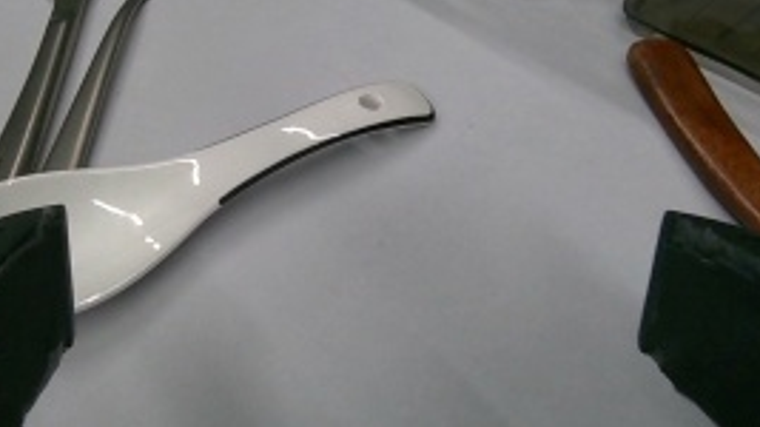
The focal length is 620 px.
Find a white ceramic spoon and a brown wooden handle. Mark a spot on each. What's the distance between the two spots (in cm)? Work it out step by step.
White ceramic spoon: pixel (140, 206), depth ~ 15.4 cm
Brown wooden handle: pixel (721, 157), depth ~ 15.2 cm
Offset across the image ~ 14.4 cm
Depth offset = 15.4 - 15.2 = 0.2 cm
Straight-line distance = sqrt(offset across the image**2 + depth offset**2) = sqrt(14.4**2 + 0.2**2) = 14.4 cm
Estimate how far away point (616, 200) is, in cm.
15.3
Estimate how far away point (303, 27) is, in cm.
21.3
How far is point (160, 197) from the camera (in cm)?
15.5
